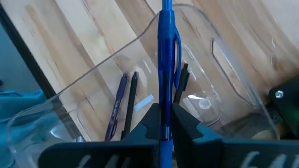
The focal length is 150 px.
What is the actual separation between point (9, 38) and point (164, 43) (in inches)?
13.20

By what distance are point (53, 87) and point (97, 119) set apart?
100mm

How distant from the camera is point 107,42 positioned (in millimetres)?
256

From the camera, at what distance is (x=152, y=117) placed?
80mm

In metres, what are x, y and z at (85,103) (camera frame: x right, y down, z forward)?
(-0.121, 0.034, 0.272)

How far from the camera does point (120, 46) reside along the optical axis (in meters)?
0.254

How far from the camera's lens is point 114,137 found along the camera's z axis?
269 mm

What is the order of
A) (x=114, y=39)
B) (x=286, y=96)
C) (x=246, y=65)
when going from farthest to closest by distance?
(x=114, y=39) > (x=246, y=65) > (x=286, y=96)

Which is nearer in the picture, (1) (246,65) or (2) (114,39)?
(1) (246,65)

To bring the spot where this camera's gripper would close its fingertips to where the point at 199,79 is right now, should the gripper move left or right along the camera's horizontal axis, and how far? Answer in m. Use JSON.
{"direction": "right", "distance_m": 0.064}

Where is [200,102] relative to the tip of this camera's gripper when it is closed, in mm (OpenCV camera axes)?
(67, 10, 135)

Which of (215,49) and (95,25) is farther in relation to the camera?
(95,25)

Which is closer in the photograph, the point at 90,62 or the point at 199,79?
the point at 199,79

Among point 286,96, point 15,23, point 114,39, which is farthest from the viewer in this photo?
point 15,23

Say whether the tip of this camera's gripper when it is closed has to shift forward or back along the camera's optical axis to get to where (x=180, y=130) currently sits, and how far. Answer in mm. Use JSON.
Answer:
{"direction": "back", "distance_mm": 37}

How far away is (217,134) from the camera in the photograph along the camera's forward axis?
0.211 ft

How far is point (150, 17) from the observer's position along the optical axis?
243mm

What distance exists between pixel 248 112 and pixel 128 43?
22.0 cm

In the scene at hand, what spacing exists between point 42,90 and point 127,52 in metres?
0.176

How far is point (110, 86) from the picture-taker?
263 mm

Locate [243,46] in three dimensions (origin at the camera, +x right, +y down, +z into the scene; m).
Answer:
(0.138, -0.057, 0.228)

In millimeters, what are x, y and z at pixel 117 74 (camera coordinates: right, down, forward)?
(-60, -18, 259)

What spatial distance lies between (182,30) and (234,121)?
165mm

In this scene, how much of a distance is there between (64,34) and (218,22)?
0.258m

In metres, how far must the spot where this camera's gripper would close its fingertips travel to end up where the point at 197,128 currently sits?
0.041

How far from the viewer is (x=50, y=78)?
0.277 m

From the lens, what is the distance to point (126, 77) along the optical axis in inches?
9.90
